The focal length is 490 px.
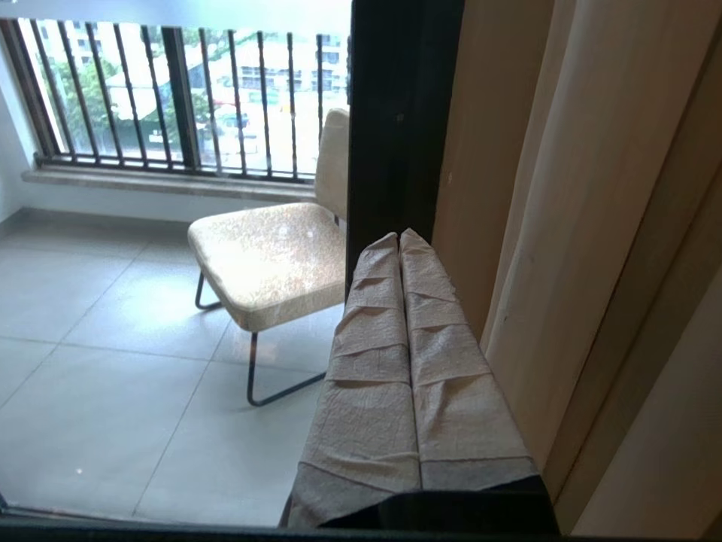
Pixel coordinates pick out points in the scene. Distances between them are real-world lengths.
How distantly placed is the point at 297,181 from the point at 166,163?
24.88 inches

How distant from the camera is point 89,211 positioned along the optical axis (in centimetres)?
231.9

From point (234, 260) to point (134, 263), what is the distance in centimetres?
80.8

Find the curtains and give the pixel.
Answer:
[588, 248]

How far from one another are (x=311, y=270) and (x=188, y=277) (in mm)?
780

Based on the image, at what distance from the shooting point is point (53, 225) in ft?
7.513

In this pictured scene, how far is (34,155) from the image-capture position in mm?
2255

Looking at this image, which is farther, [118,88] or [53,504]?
[118,88]

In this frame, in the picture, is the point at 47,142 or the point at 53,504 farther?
the point at 47,142

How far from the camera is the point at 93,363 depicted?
65.26 inches

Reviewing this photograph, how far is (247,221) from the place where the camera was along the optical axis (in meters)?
1.701

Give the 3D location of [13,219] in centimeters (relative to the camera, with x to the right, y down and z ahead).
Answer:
(-164.2, -24.3, 228.6)

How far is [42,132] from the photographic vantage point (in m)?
2.251

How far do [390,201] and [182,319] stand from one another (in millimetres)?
1441

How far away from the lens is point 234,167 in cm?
218.8

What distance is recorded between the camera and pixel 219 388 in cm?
157.0

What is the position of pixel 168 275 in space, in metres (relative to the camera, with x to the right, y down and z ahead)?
(-0.798, 0.024, 2.025)
